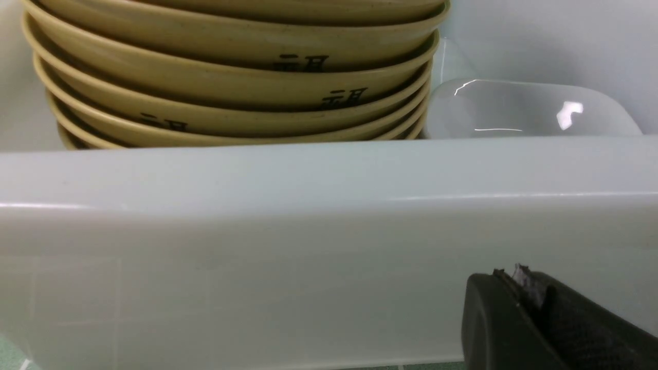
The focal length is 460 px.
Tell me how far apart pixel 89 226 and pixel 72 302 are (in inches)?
1.62

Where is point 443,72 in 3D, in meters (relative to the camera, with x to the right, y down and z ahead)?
(0.124, -0.131, 0.514)

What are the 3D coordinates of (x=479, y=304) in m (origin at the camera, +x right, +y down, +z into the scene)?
(0.034, 0.027, 0.108)

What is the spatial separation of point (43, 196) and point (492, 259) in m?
0.12

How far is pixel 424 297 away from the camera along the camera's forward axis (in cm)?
15.5

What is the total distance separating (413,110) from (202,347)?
14.1 cm

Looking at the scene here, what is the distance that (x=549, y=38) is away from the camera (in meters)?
0.38

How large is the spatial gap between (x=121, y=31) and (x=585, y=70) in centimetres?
31.0

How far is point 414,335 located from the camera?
0.584 feet

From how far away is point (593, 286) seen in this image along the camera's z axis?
0.16 metres

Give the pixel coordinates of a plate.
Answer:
(524,111)

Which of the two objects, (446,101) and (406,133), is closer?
(406,133)

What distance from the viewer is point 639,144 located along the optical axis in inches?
5.36

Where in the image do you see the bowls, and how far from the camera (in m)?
(231, 81), 0.168 m

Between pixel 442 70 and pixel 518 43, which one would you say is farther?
pixel 442 70

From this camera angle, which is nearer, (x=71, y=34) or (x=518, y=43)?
(x=71, y=34)

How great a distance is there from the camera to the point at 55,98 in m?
0.20

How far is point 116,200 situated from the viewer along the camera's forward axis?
115 millimetres

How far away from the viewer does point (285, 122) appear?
7.13 inches
